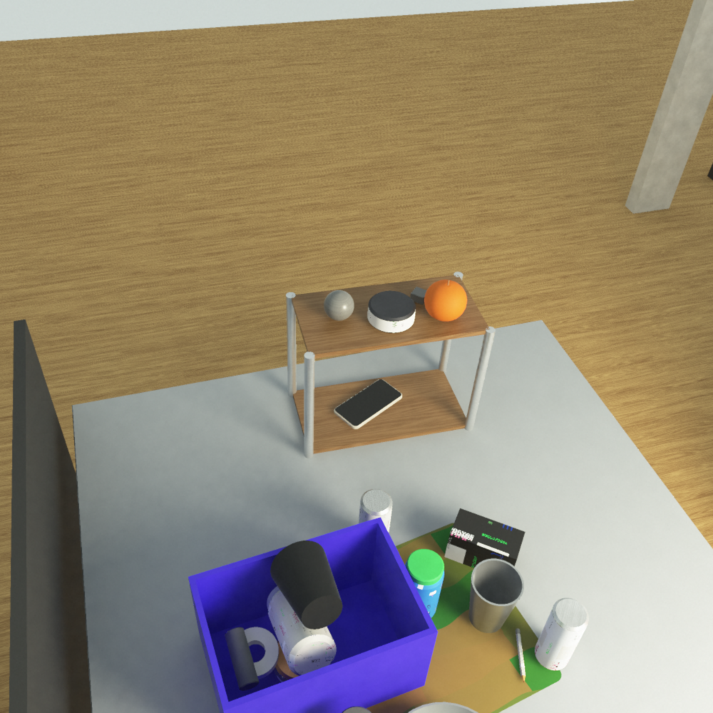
[request] Depth check: which is nearer the camera, the jar at pixel (299, 638) or the can at pixel (391, 311)?
[reply] The jar.
[request] What's the straight distance from the pencil at pixel (520, 654) over to the jar at pixel (299, 638)? Report lengths in m.
[reply] 0.38 m.
[request] Estimate the distance from the camera to the ball at pixel (339, 305). Report lengths in m.
[reply] 1.33 m.
[request] Give the depth of the pencil at pixel (520, 654) relative to the camera. Report lengths in m.
[reply] 1.19 m.
[request] Which is the more distant of pixel (634, 412) and pixel (490, 581)?
[reply] Pixel (634, 412).
